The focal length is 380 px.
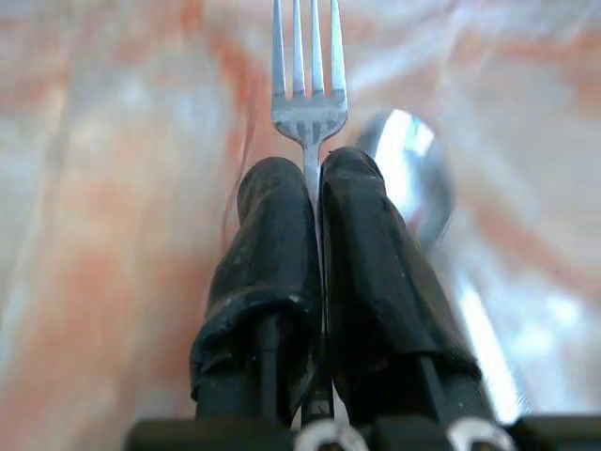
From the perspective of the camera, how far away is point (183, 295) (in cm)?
12.8

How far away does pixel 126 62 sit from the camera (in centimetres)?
22.0

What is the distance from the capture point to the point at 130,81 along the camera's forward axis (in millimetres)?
209

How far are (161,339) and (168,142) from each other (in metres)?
0.10

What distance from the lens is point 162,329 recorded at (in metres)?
0.12

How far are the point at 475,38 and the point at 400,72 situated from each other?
0.217ft

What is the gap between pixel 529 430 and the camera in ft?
0.19

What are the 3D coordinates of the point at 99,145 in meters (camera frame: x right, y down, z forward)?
(-0.094, -0.036, 0.177)

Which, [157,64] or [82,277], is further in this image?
[157,64]

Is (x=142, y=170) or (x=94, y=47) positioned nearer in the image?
(x=142, y=170)

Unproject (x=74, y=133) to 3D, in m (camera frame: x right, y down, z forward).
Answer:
(-0.108, -0.042, 0.181)

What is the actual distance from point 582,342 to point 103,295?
152mm

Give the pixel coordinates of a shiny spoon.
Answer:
[413,174]

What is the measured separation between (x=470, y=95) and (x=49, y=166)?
20.5 cm

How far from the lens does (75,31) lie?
9.59 inches

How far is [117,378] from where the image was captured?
0.11 m

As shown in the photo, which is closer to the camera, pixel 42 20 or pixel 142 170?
pixel 142 170

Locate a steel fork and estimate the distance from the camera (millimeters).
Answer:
(309,111), 112 millimeters

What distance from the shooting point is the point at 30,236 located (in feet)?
0.47
